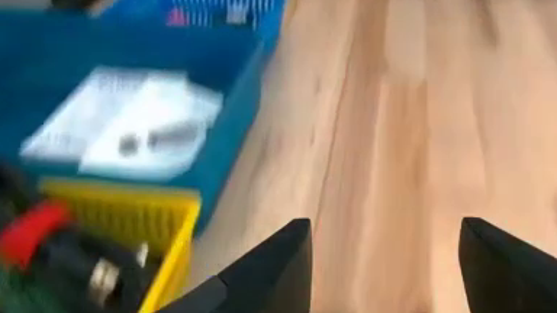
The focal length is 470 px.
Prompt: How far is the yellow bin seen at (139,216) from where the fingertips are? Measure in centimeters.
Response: Approximately 19.5 cm

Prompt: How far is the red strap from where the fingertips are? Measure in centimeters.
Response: Approximately 19.7 cm

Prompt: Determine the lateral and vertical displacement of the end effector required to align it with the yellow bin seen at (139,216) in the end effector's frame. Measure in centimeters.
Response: Left: 12.6 cm, down: 6.3 cm

